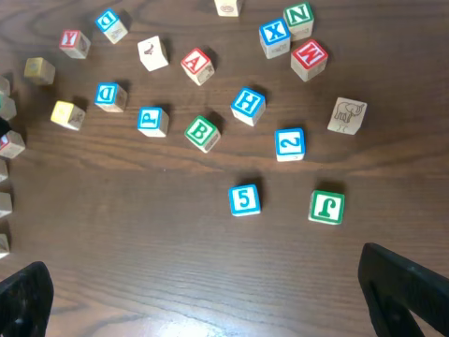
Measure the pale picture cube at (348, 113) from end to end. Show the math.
Physical size ≈ 3.6 cm
Edges: (342, 132), (353, 100)
Size in pixels = √((353 - 342)² + (132 - 100)²) = 34 px
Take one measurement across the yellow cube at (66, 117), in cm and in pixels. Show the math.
Physical size ≈ 3.4 cm
Edges: (63, 126), (72, 104)
Size in pixels = √((72 - 63)² + (126 - 104)²) = 24 px
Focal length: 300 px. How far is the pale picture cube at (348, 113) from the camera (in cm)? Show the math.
Depth = focal length · physical size / size in pixels = 300 · 3.6 / 34 = 31.8 cm
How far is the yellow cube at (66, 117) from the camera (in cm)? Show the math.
Depth = focal length · physical size / size in pixels = 300 · 3.4 / 24 = 42.5 cm
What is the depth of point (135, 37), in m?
0.46
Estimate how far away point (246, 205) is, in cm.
33.0
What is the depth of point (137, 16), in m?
0.47
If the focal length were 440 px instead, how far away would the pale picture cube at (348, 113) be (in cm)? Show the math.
Depth = focal length · physical size / size in pixels = 440 · 3.6 / 34 = 46.6 cm
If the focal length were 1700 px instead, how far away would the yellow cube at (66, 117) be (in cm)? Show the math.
Depth = focal length · physical size / size in pixels = 1700 · 3.4 / 24 = 240.8 cm
